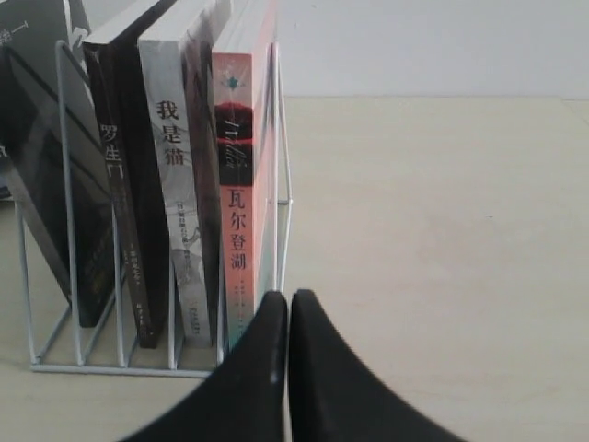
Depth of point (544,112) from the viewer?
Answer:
62.1 cm
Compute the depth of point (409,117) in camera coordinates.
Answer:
61.0 cm
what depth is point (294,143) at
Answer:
55.5 cm
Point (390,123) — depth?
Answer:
59.5 cm
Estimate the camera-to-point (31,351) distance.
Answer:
31.6 cm
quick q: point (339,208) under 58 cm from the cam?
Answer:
yep
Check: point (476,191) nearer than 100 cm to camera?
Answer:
yep
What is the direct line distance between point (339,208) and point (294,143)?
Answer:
13.9 cm
